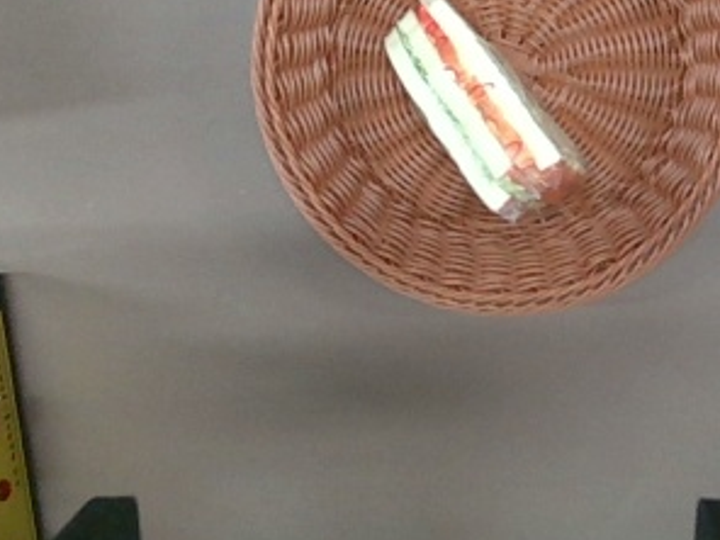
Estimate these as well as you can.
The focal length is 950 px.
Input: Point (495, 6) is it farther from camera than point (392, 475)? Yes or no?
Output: No.
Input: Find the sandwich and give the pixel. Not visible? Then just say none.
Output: (482, 103)
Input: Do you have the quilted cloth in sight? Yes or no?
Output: No.
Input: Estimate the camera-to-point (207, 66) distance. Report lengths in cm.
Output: 62 cm.
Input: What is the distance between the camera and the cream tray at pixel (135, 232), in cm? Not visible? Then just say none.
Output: none
